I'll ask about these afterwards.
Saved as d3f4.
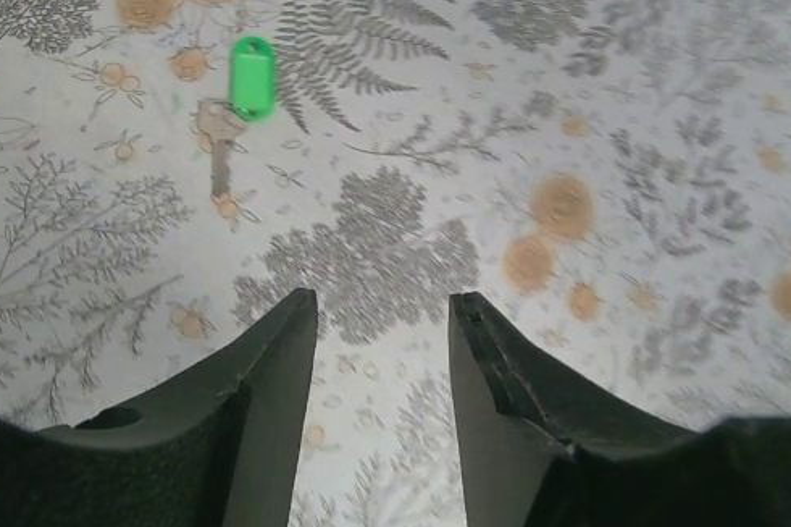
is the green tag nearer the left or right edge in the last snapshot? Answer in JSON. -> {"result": "left"}
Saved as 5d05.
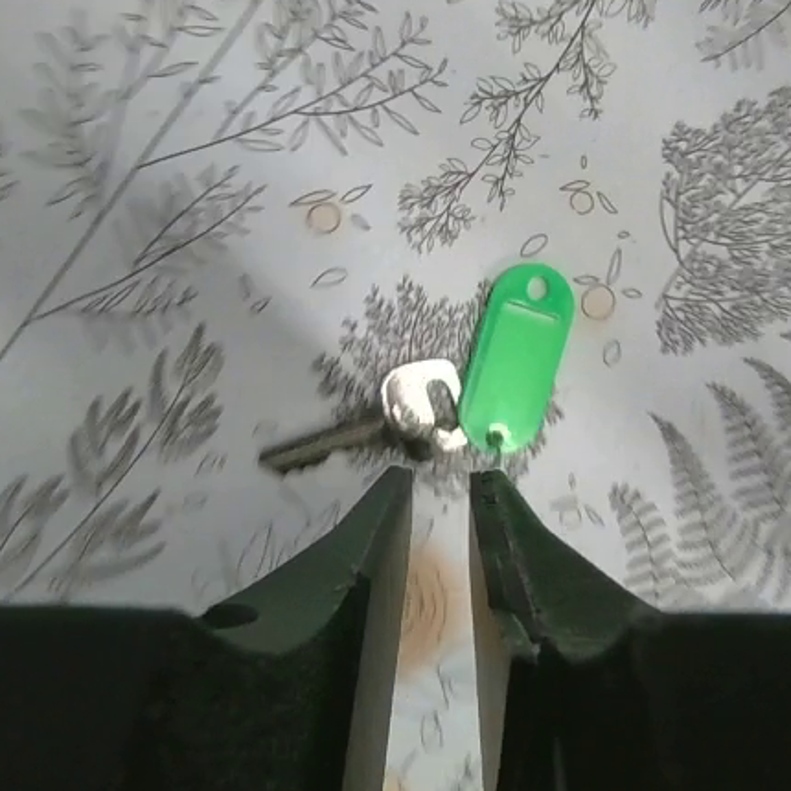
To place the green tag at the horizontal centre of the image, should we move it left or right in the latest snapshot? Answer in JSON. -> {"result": "left"}
